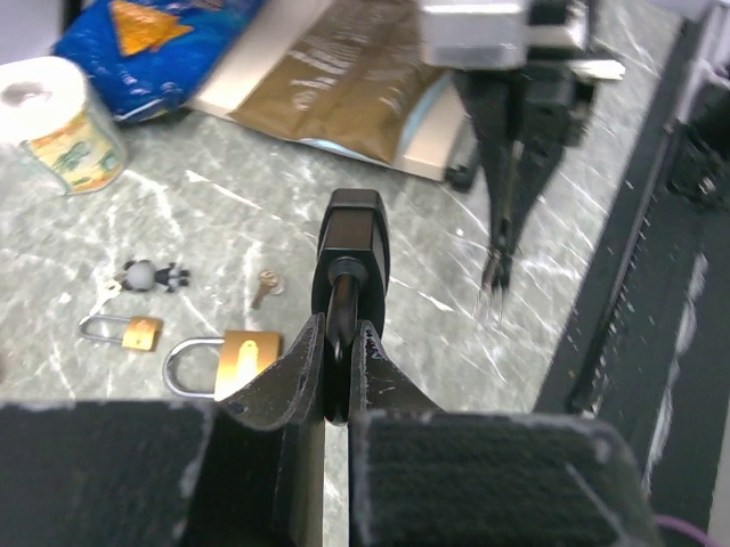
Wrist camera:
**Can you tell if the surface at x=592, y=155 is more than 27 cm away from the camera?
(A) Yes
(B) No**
(A)

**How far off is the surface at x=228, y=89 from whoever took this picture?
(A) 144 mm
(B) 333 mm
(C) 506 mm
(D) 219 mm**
(C)

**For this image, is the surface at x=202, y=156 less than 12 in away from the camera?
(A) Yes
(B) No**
(B)

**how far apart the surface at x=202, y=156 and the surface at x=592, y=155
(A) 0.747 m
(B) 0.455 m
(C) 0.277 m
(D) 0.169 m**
(B)

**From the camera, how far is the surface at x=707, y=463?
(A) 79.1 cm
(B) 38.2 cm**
(B)

